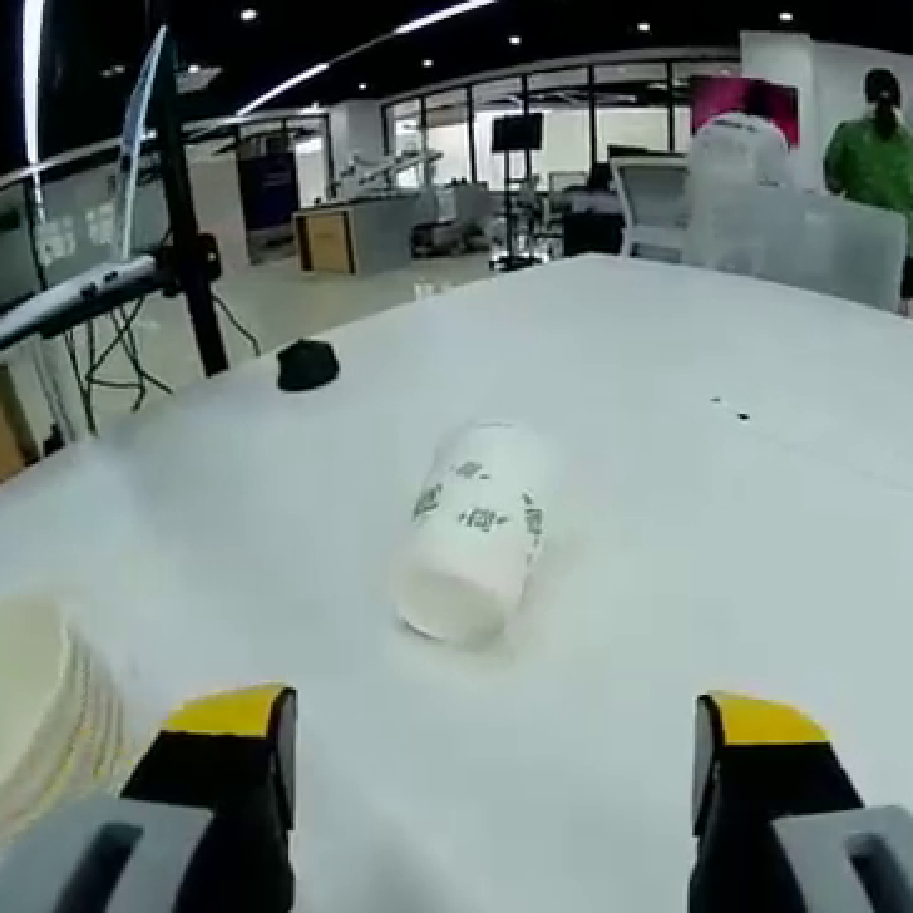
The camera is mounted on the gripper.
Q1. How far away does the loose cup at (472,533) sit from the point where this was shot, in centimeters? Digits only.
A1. 20.7

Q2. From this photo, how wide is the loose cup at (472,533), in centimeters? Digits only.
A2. 5.5

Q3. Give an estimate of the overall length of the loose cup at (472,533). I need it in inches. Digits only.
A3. 4.1

